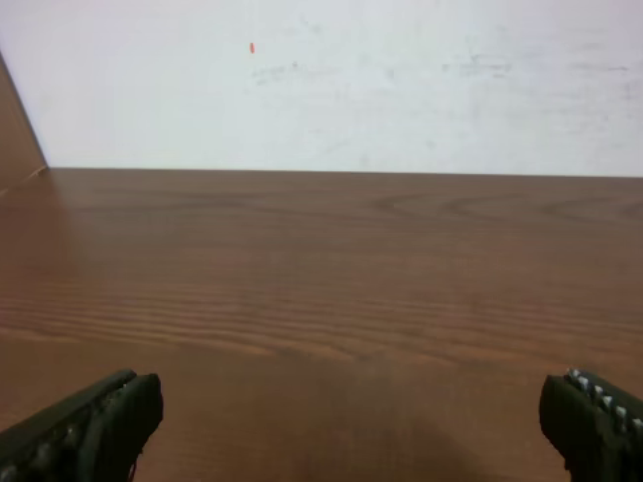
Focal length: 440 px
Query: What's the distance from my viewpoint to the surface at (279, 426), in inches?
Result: 11.0 in
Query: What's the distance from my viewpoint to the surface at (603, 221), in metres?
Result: 0.462 m
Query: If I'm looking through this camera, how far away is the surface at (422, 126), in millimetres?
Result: 572 mm
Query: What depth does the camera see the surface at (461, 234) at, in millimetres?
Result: 459 mm
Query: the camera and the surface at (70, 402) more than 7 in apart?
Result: no
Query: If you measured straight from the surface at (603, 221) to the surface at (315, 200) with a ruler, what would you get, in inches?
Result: 13.2 in
